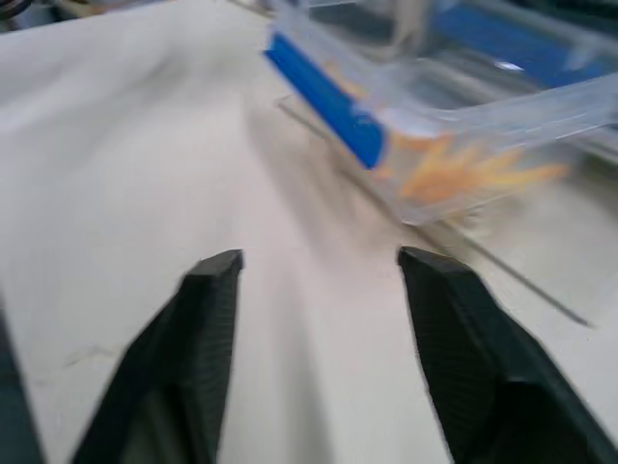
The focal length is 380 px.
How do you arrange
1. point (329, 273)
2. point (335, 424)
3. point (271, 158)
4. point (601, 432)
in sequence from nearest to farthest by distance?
point (601, 432) → point (335, 424) → point (329, 273) → point (271, 158)

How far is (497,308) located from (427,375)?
0.02 m

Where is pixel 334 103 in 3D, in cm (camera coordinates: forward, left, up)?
(21.2, -1.8, 7.1)

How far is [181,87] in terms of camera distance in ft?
1.29

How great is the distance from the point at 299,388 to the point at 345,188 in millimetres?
150

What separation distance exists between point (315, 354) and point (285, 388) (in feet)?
0.07

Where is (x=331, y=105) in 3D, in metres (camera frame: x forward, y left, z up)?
(0.214, -0.016, 0.070)

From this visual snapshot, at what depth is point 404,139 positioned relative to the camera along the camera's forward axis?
0.553 feet

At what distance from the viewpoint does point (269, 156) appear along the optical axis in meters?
0.31

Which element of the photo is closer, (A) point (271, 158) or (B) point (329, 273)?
(B) point (329, 273)

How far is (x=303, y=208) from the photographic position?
0.26 metres

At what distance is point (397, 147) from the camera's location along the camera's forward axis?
0.571 ft

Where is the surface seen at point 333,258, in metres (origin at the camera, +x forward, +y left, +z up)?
(0.226, -0.018, -0.016)

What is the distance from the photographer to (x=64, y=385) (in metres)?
0.18

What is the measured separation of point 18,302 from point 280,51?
0.22m

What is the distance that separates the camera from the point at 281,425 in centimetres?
15.7

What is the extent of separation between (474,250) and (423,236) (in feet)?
0.10

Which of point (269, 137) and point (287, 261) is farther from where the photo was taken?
point (269, 137)

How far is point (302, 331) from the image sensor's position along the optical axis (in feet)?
0.62

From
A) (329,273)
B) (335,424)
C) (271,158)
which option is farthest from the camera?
(271,158)

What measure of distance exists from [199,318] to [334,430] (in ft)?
0.37

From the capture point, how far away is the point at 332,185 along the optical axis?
0.914ft

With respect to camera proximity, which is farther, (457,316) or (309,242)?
(309,242)
